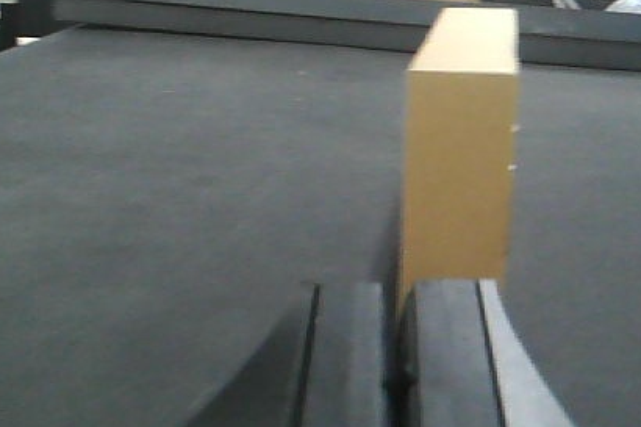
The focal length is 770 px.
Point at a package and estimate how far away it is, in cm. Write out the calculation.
Position in the image: (465, 68)
Opposite edges: (405, 156), (513, 161)
Size in pixels = √((513 - 405)² + (161 - 156)²) = 108 px
Actual size ≈ 5.3 cm
Distance = focal length · actual size / size in pixels = 770 · 5.3 / 108 = 37.8 cm
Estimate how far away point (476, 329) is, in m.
0.11
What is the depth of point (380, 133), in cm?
75.1
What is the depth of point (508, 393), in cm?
9.4
